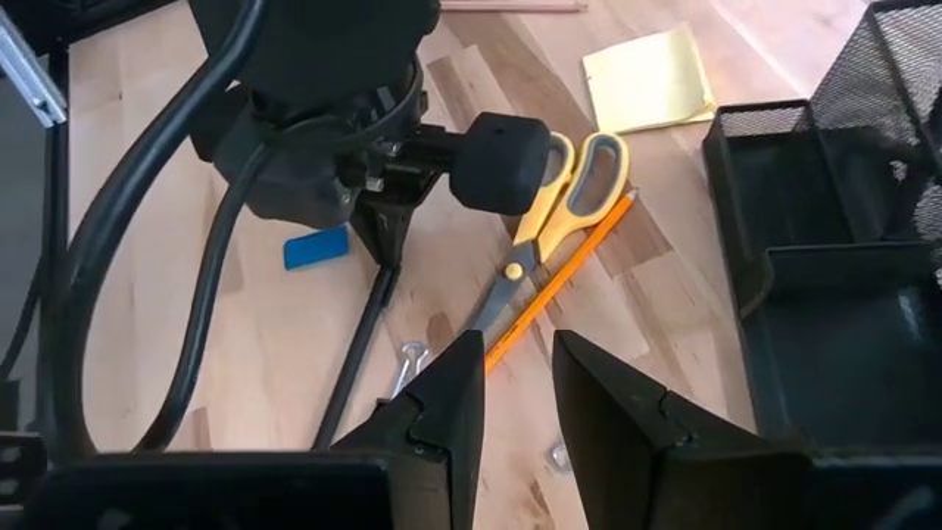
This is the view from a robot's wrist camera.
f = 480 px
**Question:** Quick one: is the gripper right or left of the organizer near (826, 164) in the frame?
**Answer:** left

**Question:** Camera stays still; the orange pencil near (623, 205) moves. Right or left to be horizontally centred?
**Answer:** left

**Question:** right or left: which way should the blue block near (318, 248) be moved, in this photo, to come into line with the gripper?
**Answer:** right

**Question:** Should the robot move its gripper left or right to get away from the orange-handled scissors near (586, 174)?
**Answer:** left

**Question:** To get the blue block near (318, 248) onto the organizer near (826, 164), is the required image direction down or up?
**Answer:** up

